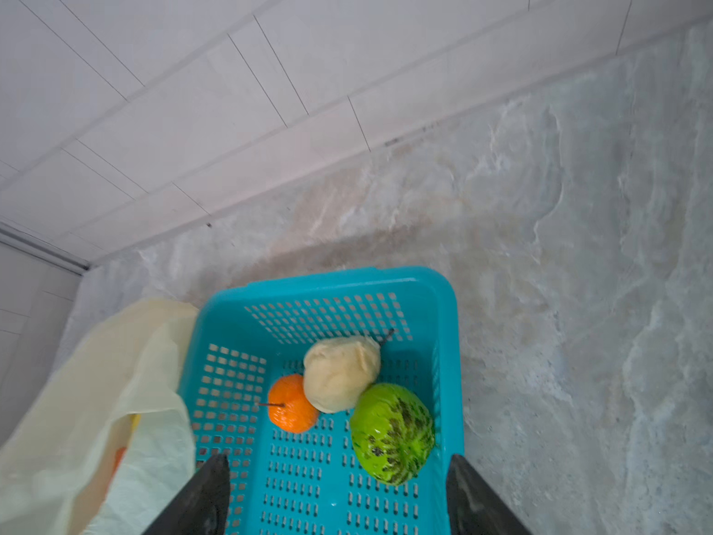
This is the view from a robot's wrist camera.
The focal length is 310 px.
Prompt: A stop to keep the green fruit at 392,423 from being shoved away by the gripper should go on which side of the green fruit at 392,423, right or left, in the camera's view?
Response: right

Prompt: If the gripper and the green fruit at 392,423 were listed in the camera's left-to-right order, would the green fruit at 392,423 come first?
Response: no

